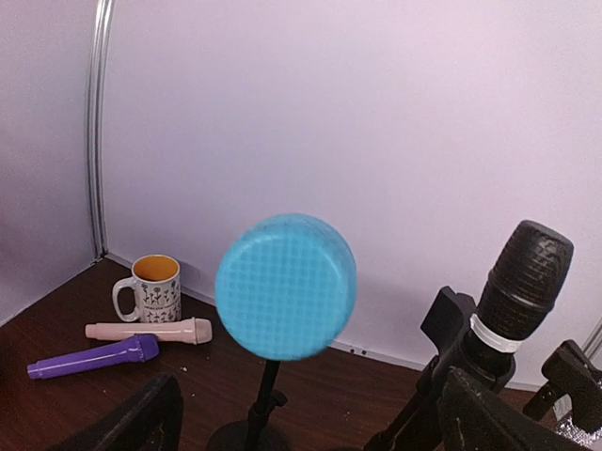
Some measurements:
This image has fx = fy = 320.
> For someone facing the lens head-on, which arm, left or right, could reach the black mic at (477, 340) without crossing their body? Format: JSON
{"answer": "left"}
> If a vertical line through the gripper splits the frame and I delete the piece lacking the black mic, is it the left or right piece that gets deleted? Format: JSON
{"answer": "left"}
